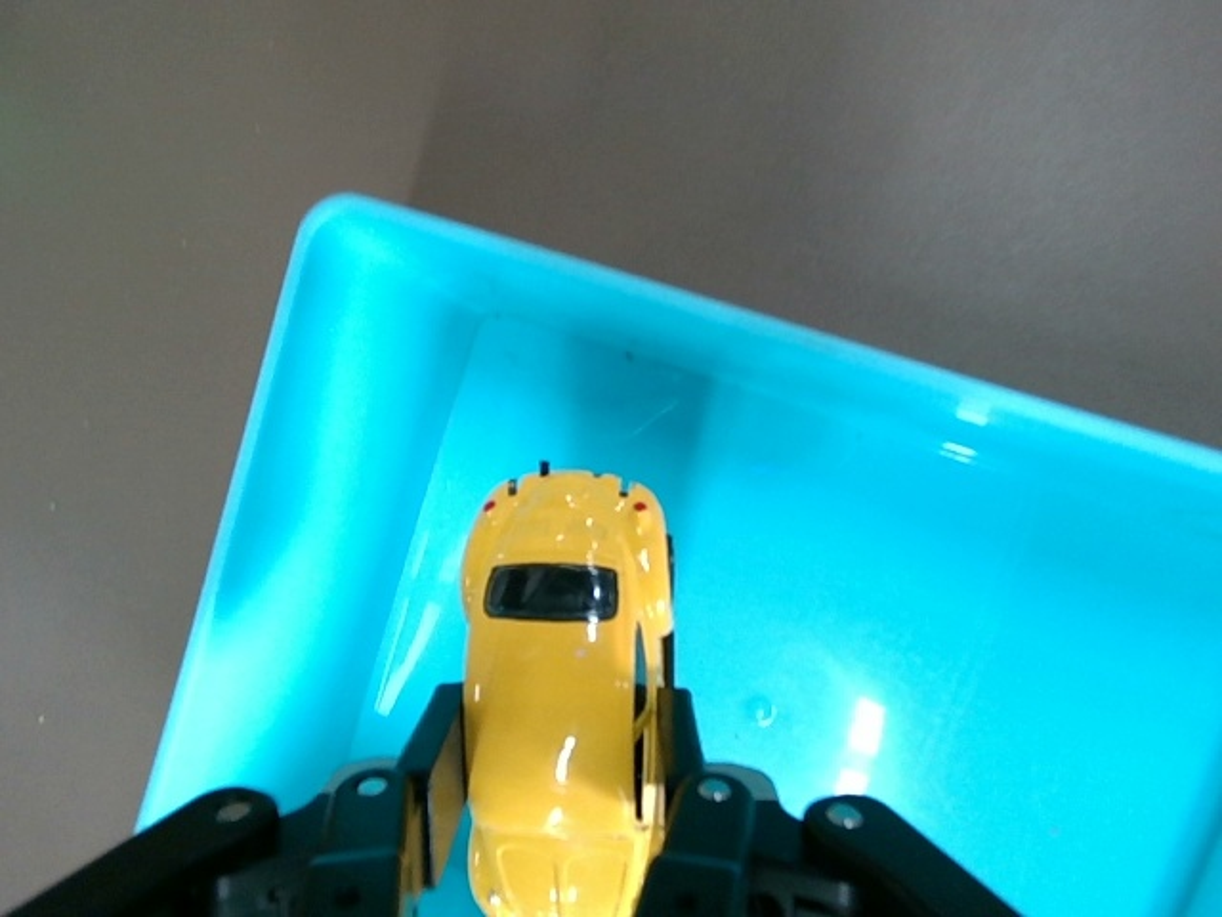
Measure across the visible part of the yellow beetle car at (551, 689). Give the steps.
Real span ≈ 3.8 cm
Opposite edges: (464, 689), (657, 689)
Span in pixels = 657 − 464 = 193 px
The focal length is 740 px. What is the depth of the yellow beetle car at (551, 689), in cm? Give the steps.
Distance = focal length × real span ÷ span in pixels = 740 × 3.8 ÷ 193 = 14.6 cm
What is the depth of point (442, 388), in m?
0.281
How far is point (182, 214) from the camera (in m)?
0.315
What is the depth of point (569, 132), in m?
0.277
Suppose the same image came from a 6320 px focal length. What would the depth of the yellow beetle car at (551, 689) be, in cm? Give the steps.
Distance = focal length × real span ÷ span in pixels = 6320 × 3.8 ÷ 193 = 124.4 cm
